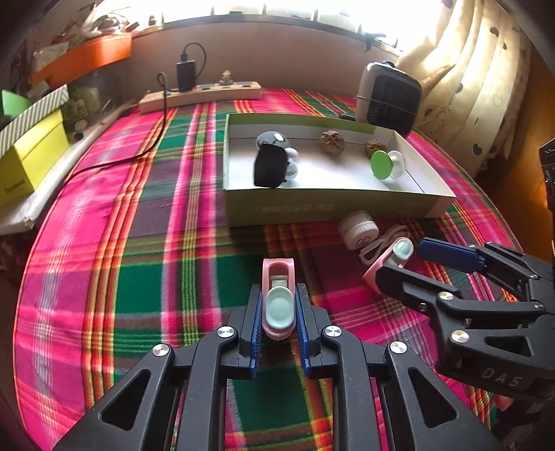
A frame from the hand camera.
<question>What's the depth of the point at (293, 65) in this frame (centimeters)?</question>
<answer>~45 cm</answer>
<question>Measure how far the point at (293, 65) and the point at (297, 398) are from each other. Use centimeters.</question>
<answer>~66 cm</answer>
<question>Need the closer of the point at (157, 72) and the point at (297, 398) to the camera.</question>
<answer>the point at (297, 398)</answer>
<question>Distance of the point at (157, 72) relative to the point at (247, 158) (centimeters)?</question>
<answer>~49 cm</answer>
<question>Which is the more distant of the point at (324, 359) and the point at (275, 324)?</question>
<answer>the point at (275, 324)</answer>
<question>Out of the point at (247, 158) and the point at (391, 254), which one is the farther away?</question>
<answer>the point at (247, 158)</answer>
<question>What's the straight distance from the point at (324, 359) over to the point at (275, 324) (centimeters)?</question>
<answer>~4 cm</answer>
